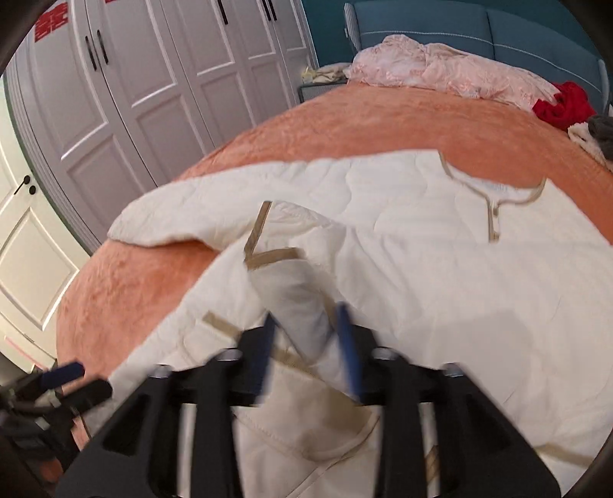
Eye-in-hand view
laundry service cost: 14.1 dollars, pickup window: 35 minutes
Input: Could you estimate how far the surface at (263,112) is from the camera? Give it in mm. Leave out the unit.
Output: 1396
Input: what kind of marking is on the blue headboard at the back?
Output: it has thin, light-coloured lines running across it.
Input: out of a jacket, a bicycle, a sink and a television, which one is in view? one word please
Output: jacket
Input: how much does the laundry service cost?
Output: the laundry service costs 14.1 dollars.
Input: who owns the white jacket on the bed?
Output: i can't tell who owns it from the photo.
